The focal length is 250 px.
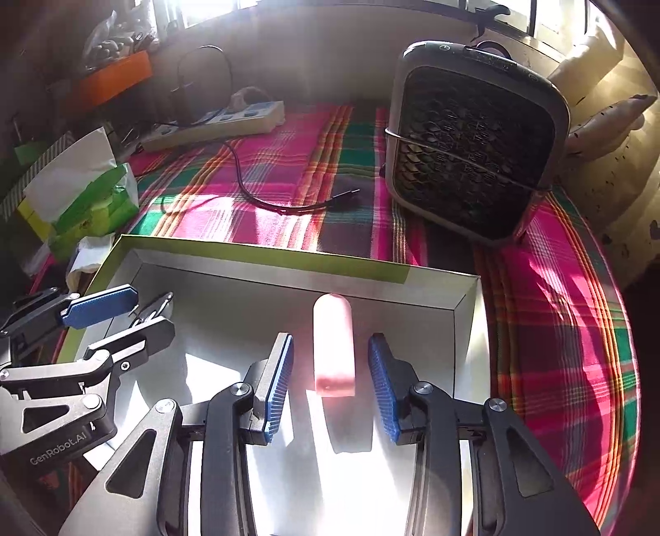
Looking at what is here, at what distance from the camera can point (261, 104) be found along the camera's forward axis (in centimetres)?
31.2

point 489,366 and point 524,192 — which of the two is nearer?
point 489,366

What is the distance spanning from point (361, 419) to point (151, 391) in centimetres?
12.4

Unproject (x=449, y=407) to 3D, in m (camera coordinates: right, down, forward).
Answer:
(0.038, 0.041, 0.066)

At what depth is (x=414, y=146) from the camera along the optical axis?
0.139 m

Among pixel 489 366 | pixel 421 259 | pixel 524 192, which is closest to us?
pixel 489 366

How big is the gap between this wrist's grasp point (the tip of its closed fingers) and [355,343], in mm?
14

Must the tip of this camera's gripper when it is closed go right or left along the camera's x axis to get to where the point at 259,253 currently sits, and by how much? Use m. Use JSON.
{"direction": "left", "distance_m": 0.038}

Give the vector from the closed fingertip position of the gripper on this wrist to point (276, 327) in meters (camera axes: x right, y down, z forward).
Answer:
(-0.030, -0.008, 0.010)

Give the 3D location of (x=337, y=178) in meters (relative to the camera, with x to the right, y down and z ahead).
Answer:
(0.008, -0.090, 0.220)

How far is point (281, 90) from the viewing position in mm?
380

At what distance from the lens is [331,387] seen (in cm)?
10.4

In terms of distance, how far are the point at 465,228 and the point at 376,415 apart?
13.4 cm

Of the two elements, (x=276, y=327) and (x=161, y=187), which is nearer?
(x=276, y=327)

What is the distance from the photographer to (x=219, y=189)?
22.0 centimetres

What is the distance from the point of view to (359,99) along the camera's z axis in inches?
14.83

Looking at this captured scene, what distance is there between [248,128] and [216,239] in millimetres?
203

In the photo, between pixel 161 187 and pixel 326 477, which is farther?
pixel 161 187

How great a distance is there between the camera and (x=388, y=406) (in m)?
0.075

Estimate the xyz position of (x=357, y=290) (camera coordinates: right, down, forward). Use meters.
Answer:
(0.016, 0.008, 0.139)

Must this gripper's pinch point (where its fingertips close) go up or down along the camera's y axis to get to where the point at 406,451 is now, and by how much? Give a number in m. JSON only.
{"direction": "down", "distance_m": 0.048}

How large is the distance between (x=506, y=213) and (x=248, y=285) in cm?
17.3

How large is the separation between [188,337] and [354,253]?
12.0 centimetres

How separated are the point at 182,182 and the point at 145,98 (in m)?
0.439

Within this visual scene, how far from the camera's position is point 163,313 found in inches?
4.85

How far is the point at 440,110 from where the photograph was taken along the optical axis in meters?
0.113

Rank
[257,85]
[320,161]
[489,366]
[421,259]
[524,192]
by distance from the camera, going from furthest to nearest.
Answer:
[257,85] → [320,161] → [421,259] → [524,192] → [489,366]
